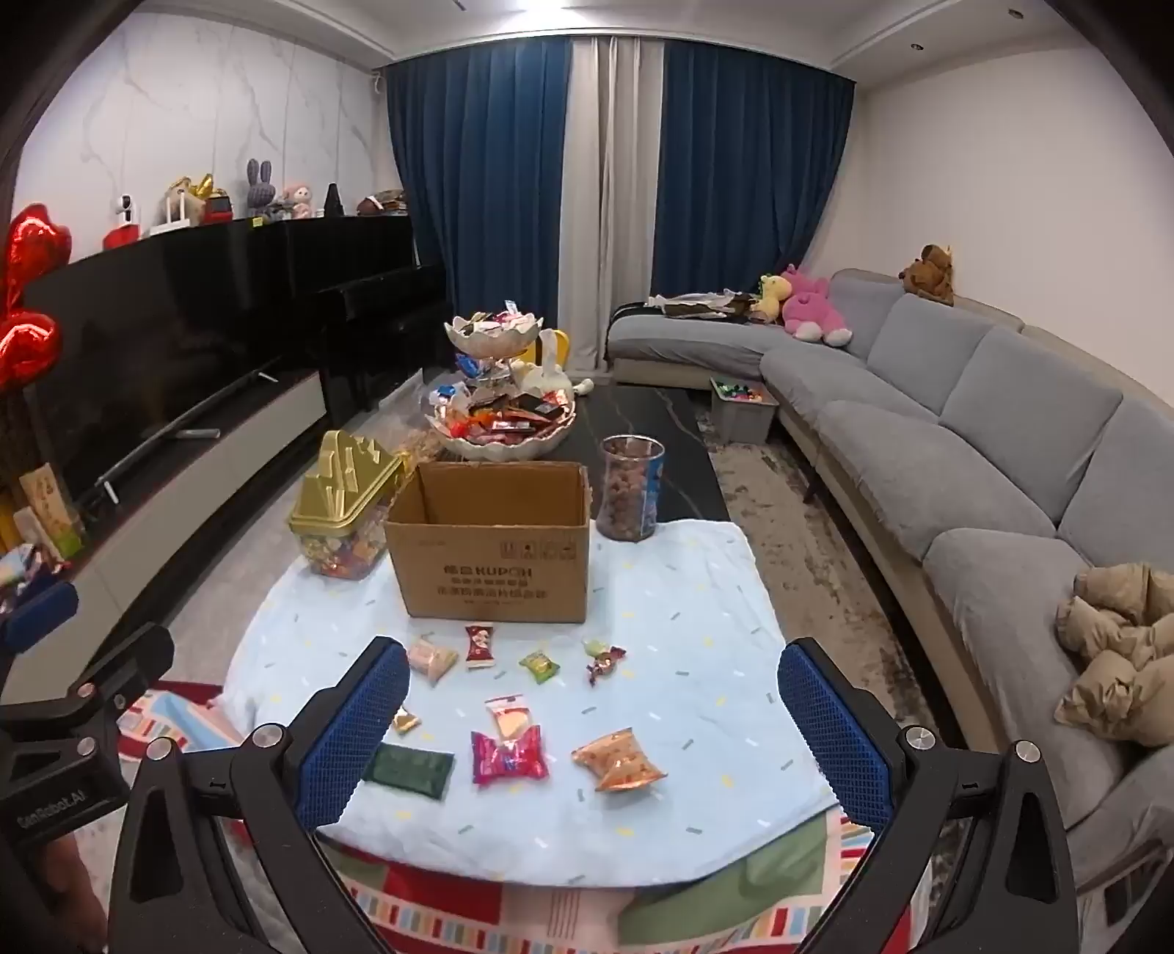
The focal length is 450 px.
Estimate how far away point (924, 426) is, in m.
1.200
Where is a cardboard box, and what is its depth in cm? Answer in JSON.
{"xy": [483, 541], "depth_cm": 47.7}
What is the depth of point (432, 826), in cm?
32.2
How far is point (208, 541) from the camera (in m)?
1.121
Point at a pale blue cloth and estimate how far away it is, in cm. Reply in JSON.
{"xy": [682, 597], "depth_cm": 59.8}
